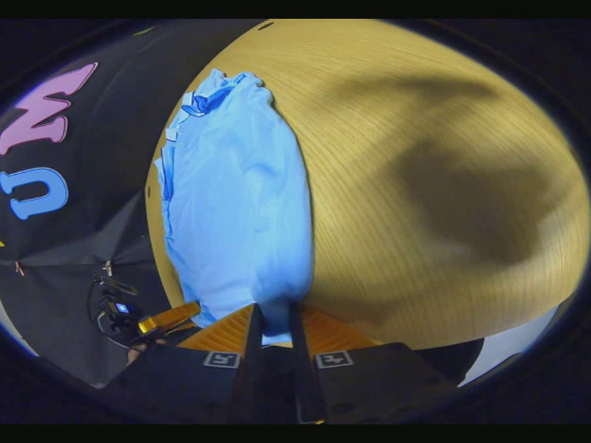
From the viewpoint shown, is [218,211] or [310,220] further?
[218,211]

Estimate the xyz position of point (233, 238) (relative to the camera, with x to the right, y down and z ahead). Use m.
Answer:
(-0.070, 0.022, 0.230)

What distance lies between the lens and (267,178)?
175 mm

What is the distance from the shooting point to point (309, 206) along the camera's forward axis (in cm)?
15.6

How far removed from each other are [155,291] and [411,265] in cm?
115.8

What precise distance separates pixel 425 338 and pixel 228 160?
268mm

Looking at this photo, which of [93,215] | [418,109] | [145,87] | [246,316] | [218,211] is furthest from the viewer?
[93,215]

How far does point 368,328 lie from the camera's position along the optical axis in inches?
5.13

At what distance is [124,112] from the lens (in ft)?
1.344

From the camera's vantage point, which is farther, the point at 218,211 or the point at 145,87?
the point at 145,87

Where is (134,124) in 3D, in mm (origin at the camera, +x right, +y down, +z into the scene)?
(-529, -376, 484)

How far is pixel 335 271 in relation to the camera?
149 millimetres

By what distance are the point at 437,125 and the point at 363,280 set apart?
0.401 ft

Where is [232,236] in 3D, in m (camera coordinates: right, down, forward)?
(-0.070, 0.020, 0.230)

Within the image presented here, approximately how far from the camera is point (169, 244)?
0.412 metres

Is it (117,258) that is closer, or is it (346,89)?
(346,89)

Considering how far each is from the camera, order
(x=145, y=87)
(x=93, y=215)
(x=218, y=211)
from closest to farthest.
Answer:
(x=218, y=211), (x=145, y=87), (x=93, y=215)

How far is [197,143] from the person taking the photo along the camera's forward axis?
0.289 meters

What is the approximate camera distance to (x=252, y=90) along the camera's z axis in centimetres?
19.0

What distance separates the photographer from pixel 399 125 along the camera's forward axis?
0.353 feet

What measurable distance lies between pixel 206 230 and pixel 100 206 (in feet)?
2.450

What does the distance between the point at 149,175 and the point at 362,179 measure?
2.993 ft

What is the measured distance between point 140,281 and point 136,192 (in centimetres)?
49.3
